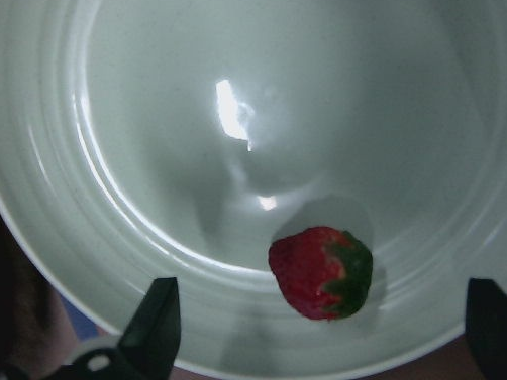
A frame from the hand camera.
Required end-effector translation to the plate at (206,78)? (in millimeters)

left by 36 / up by 78 / forward by 15

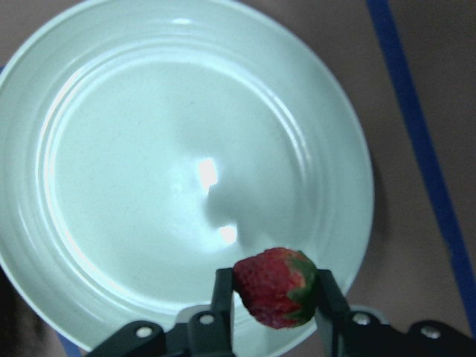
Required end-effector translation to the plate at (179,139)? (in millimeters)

left by 46 / up by 76 / forward by 36

